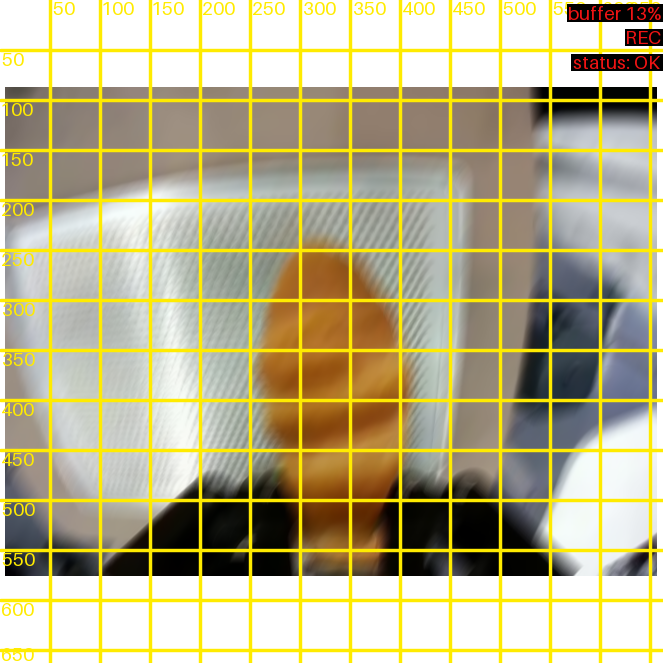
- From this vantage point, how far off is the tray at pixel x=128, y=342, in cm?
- 28.2 cm
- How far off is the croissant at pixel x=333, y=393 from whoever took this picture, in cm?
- 9.7 cm
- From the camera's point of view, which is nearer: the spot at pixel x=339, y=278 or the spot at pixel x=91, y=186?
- the spot at pixel x=339, y=278
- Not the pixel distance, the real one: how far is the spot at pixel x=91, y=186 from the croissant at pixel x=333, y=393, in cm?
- 27.1 cm
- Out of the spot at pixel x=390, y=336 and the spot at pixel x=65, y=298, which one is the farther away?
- the spot at pixel x=65, y=298
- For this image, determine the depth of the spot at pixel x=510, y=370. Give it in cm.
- 34.3 cm
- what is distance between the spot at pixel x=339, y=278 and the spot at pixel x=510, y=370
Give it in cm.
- 30.5 cm
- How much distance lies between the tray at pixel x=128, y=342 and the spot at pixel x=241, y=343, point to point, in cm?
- 10.0 cm
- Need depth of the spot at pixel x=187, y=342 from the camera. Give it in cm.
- 28.9 cm
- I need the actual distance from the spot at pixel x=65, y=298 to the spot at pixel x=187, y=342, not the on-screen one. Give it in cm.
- 12.0 cm
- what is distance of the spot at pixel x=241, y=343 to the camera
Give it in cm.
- 29.6 cm
